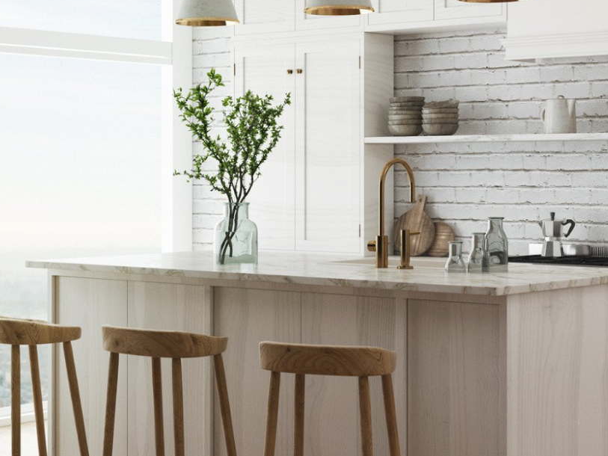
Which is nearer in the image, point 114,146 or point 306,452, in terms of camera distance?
point 306,452

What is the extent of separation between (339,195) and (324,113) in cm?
43

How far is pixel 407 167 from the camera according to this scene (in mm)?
3877

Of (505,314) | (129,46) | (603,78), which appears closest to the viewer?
(505,314)

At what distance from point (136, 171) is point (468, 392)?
13.4 ft

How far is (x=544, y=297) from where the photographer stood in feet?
12.0

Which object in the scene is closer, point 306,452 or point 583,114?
point 306,452

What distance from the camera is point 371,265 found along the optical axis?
4.32 m

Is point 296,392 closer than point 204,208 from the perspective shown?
Yes

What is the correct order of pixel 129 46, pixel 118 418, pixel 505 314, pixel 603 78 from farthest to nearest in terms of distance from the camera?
pixel 129 46
pixel 603 78
pixel 118 418
pixel 505 314

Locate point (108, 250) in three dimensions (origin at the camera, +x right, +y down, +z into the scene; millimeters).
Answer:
(-1085, 126, 7237)

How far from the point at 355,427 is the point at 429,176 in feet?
9.56

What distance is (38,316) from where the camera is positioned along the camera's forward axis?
6.90 m

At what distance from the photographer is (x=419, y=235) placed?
654cm

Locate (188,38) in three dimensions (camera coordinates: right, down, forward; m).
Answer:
(-0.67, -1.11, 7.55)

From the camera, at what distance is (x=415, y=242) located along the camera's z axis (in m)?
6.39

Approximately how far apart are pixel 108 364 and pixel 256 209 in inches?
97.4

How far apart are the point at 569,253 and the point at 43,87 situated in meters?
2.92

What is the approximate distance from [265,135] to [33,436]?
2.52m

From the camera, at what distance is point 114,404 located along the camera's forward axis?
3969mm

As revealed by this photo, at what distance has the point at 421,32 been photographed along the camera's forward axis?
651 centimetres

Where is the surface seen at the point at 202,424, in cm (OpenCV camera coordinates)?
(-34, 65, 433)

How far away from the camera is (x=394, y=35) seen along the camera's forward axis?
667 centimetres
